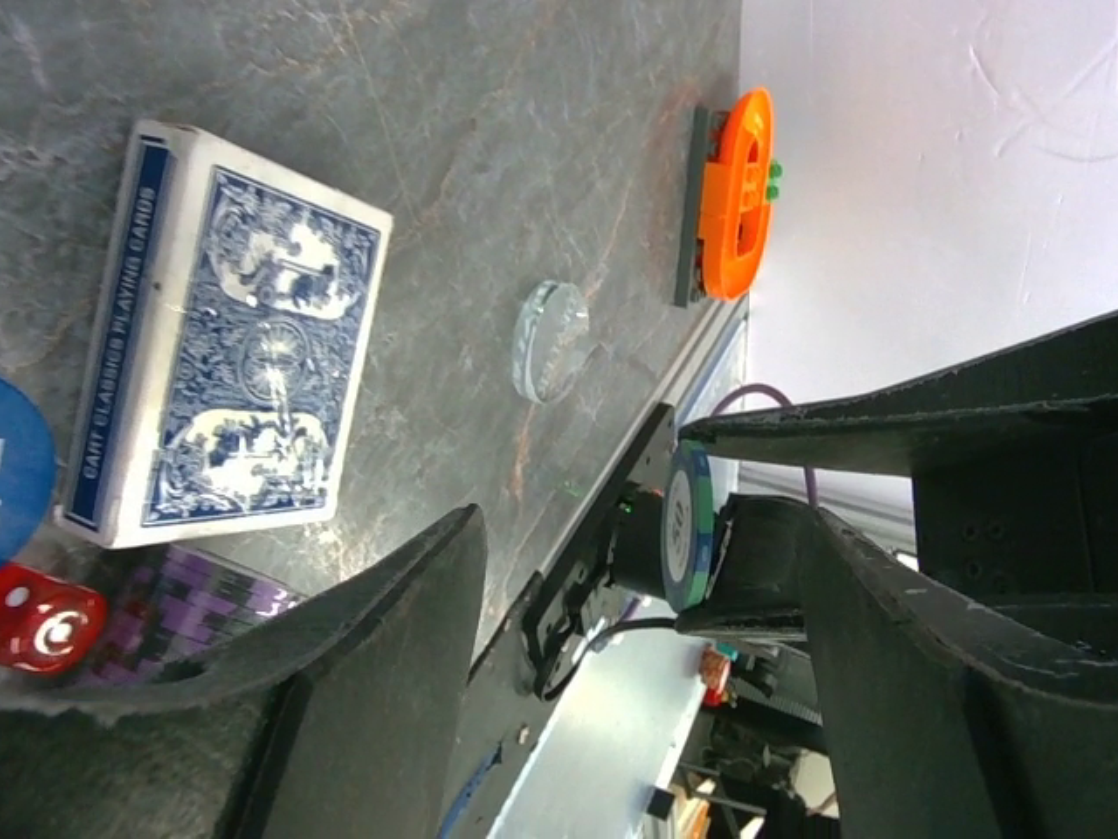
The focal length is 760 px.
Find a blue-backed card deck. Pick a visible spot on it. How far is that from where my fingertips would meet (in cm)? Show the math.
Where the fingertips would meet: pixel (639, 516), depth ≈ 14.9 cm
Blue-backed card deck: pixel (248, 249), depth ≈ 17.1 cm
Forward = object depth − fingertip depth = 17.1 − 14.9 = 2.2 cm
Right of the fingertips ≈ -8.9 cm
Down from the fingertips ≈ -5.8 cm
Total distance = √(forward² + right² + down²) = √(2.2² + (-8.9)² + (-5.8)²) = 10.8 cm
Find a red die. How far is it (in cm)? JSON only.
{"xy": [28, 619], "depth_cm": 14.7}
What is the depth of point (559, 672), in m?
0.445
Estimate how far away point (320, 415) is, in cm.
20.4
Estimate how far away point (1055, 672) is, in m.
0.069
